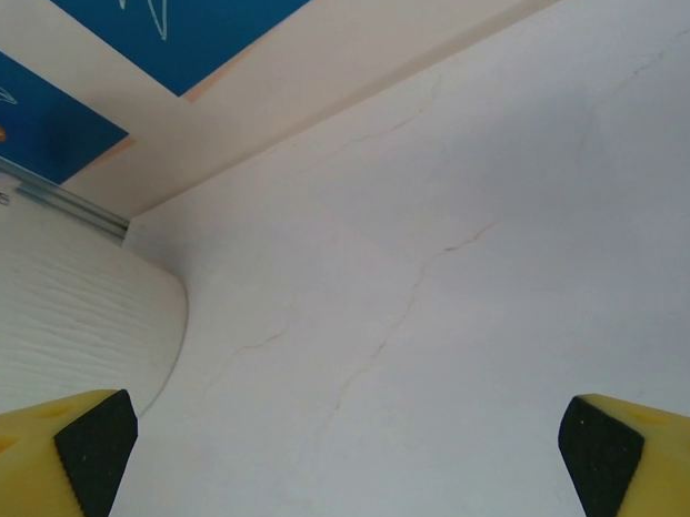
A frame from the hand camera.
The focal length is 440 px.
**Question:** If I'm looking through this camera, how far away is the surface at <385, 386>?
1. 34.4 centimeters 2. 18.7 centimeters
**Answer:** 1

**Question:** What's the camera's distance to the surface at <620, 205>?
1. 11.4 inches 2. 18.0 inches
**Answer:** 1

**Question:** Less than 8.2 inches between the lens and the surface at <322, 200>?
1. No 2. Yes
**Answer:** 1

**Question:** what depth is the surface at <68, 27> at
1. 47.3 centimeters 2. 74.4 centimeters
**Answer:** 1

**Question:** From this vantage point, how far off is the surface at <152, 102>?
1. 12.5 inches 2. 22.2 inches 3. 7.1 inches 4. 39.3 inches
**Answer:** 2

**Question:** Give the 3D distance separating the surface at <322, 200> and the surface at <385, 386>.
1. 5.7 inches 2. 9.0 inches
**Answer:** 2

